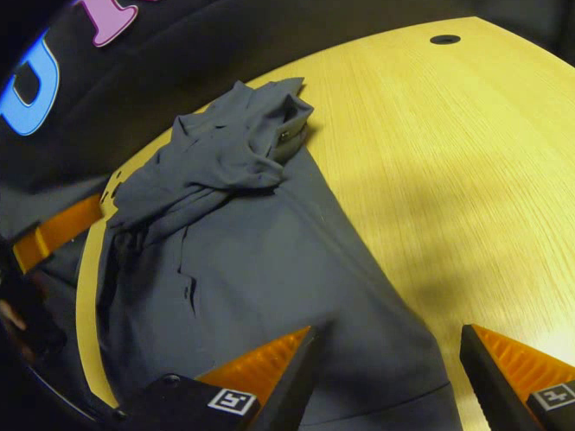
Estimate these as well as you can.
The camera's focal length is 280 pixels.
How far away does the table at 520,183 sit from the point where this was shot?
6.2 in from the camera.
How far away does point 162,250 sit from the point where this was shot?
14.0 in from the camera.
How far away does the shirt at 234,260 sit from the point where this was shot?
10.5 in from the camera.
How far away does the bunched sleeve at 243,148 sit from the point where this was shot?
11.3 in from the camera.
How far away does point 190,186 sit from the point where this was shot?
12.8 in from the camera.
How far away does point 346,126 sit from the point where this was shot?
12.0 in from the camera.
